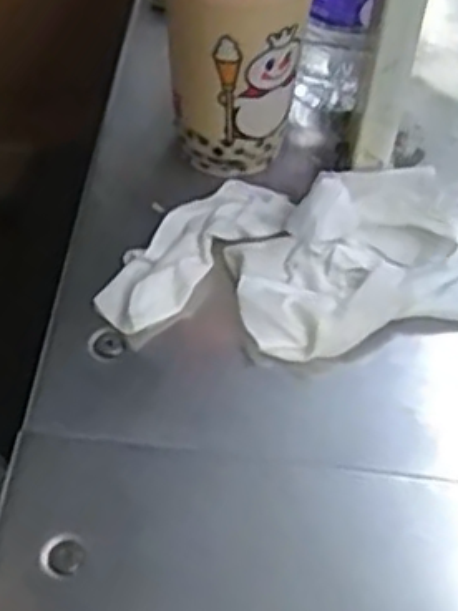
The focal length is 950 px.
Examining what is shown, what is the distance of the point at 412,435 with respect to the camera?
43.2 cm

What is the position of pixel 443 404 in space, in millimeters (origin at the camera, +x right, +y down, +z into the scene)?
(95, 43, 445)

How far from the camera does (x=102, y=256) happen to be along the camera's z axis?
0.484m

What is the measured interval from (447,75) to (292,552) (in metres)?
0.331

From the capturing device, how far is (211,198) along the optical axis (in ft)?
1.646

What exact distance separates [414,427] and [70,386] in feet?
0.508

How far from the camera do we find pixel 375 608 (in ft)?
1.275

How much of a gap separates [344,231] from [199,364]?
101mm

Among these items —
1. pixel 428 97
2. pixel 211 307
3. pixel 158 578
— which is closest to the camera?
pixel 158 578

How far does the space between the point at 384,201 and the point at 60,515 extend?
233 millimetres

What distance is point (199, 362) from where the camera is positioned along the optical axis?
45.7 centimetres

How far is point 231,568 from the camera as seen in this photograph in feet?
1.294

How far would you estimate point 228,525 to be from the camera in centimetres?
40.5

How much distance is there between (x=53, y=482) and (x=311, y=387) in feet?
0.407

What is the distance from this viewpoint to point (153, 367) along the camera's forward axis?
455mm

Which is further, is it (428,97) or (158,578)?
(428,97)

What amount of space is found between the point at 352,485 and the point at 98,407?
0.116 metres

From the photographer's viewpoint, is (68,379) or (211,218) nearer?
(68,379)

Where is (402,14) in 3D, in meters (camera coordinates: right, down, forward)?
(0.082, -0.138, 0.447)

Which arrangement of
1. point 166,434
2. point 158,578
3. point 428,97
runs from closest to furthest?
point 158,578 < point 166,434 < point 428,97

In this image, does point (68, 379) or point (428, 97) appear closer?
point (68, 379)

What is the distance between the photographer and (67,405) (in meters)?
0.435

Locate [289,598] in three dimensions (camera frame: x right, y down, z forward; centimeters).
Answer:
(2.2, 11.2, 38.8)
